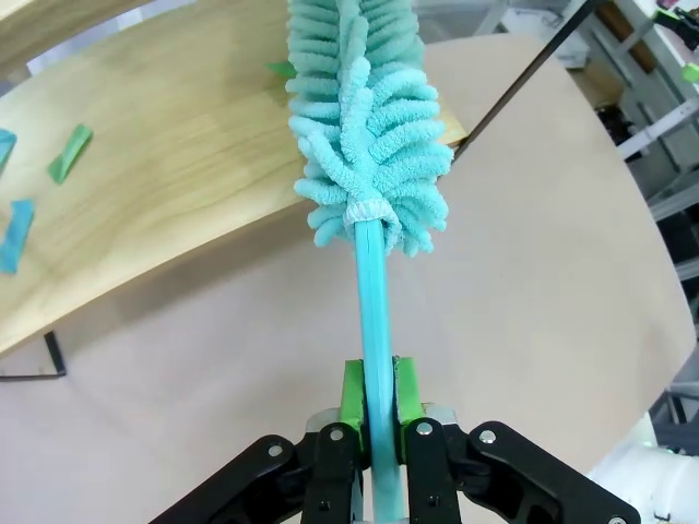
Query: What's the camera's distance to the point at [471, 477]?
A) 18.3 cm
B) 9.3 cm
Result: B) 9.3 cm
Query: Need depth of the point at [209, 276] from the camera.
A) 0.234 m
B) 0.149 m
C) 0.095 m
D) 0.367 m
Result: D) 0.367 m
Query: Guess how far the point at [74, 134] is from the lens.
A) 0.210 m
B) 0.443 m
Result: A) 0.210 m
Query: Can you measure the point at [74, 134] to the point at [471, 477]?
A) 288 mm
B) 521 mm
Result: A) 288 mm
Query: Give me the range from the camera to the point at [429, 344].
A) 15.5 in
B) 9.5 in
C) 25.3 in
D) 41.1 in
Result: A) 15.5 in
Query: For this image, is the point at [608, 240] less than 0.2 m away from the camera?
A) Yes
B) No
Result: B) No
